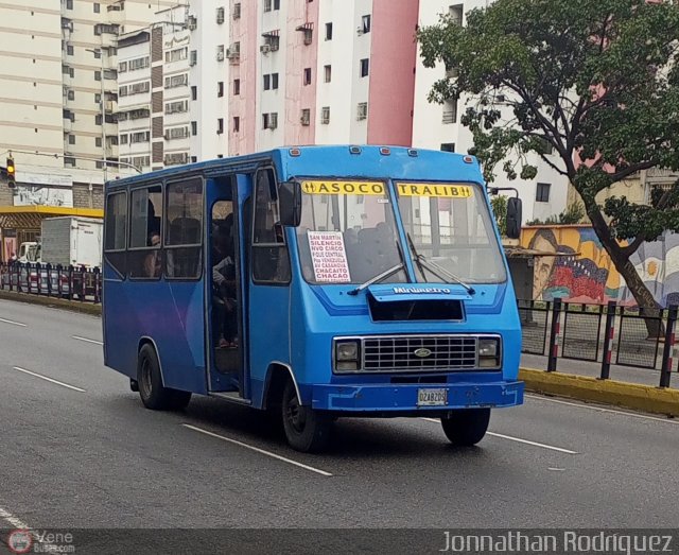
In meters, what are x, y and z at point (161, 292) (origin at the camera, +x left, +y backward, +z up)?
(2.12, -12.09, -0.18)

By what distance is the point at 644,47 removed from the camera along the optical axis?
2131 cm

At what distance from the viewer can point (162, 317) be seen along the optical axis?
39.8ft

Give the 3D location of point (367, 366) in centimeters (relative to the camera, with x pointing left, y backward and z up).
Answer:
(-25, -902, -79)

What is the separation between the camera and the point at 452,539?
21.6 ft

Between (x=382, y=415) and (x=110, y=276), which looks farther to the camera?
(x=110, y=276)

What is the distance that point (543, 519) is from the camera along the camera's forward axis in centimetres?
717

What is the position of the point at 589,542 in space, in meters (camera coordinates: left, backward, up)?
(-1.62, -6.55, -1.72)

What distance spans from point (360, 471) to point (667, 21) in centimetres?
1531

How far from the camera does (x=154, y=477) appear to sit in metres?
8.42

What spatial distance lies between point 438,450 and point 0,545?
4763 millimetres

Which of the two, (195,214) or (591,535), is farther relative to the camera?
(195,214)

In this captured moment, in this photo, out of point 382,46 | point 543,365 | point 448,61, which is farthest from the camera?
point 382,46

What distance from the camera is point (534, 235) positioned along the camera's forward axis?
40438 millimetres

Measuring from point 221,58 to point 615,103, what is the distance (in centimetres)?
5626

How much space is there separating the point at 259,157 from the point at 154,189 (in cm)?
272

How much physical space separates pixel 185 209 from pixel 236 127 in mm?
63532

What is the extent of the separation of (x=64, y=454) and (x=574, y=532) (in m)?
4.79

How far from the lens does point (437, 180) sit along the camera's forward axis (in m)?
10.1

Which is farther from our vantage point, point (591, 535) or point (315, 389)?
point (315, 389)

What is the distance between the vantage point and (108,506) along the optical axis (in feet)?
24.2

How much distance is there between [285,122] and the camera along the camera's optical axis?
67438 millimetres

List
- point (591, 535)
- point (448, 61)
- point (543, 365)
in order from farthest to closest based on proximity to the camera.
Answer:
1. point (448, 61)
2. point (543, 365)
3. point (591, 535)
